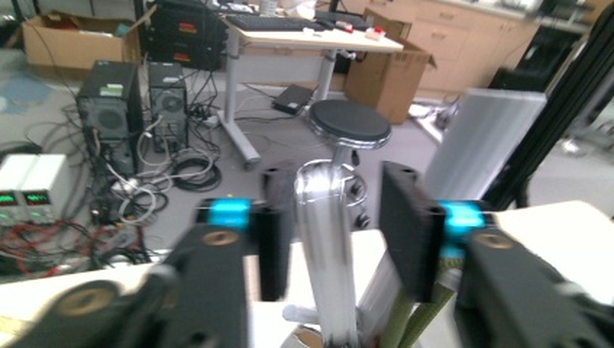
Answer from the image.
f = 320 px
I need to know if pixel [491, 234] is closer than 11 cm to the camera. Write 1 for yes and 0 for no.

1

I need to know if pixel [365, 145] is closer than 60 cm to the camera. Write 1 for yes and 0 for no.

0

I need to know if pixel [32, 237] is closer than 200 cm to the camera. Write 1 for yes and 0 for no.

1

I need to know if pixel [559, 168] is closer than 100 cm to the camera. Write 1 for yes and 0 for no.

0

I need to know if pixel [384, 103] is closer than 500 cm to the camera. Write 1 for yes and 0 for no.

1

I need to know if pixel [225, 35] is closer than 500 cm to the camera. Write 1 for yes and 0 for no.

1

